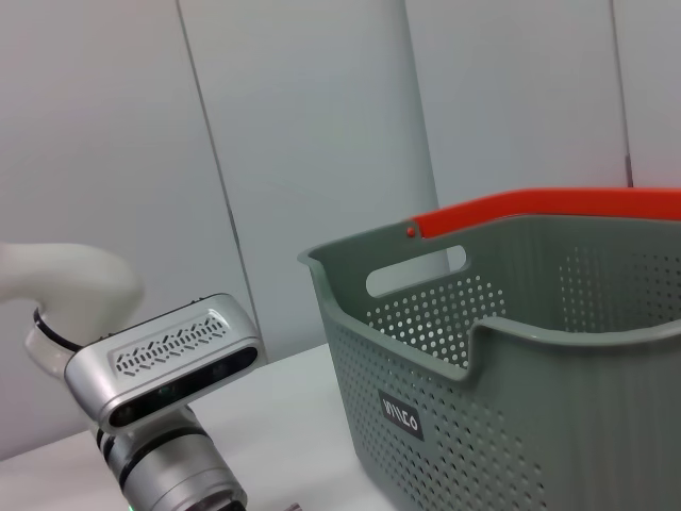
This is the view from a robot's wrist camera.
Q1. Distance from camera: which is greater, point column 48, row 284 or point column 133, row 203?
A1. Of point column 48, row 284 and point column 133, row 203, the more distant from the viewpoint is point column 133, row 203.

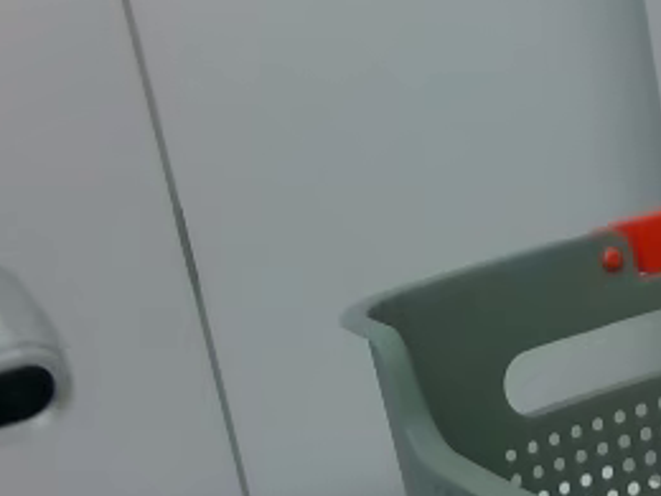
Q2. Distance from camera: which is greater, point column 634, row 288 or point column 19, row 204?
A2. Of point column 634, row 288 and point column 19, row 204, the more distant from the viewpoint is point column 19, row 204.

